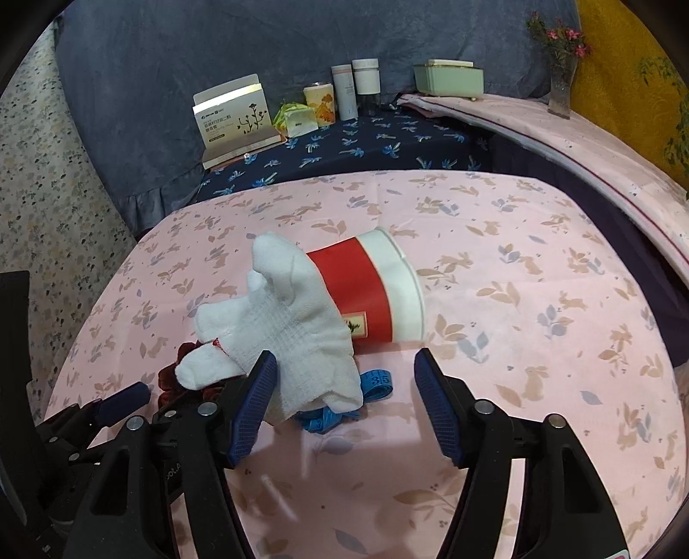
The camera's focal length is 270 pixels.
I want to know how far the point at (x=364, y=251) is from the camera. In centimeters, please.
About 16.1 centimeters.
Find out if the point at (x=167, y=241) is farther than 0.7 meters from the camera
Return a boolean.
False
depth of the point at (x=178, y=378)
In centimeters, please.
Around 12.5 centimeters.
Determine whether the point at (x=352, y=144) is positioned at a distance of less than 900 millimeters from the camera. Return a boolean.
True
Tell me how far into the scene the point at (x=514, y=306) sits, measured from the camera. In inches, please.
Close to 6.4 inches.
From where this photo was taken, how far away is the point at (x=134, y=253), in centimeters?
32.9 centimeters.
